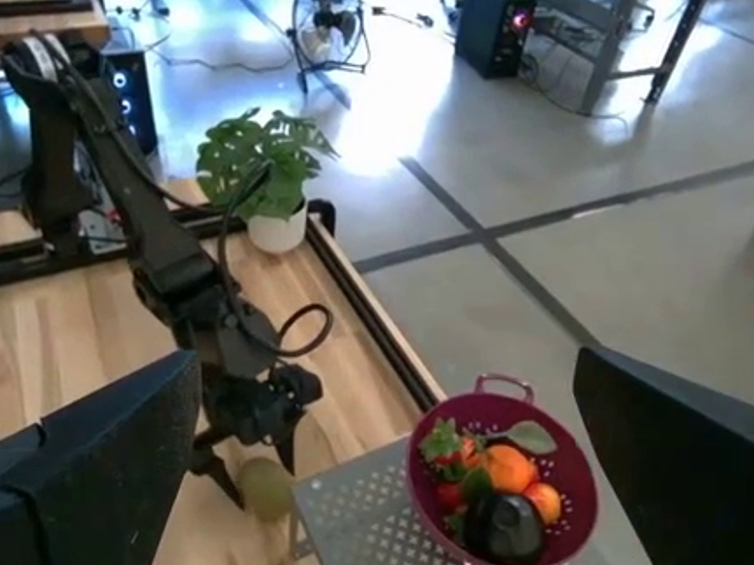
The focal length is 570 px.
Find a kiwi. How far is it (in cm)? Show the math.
Pixel: (265, 480)
Opposite edges: (264, 459), (264, 520)
Apparent size = 520 - 459 = 61 px
Physical size ≈ 6.4 cm
Depth = focal length · physical size / apparent size = 570 · 6.4 / 61 = 59.8 cm
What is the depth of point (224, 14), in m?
4.075
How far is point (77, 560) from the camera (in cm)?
6.7
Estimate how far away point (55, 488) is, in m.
0.062
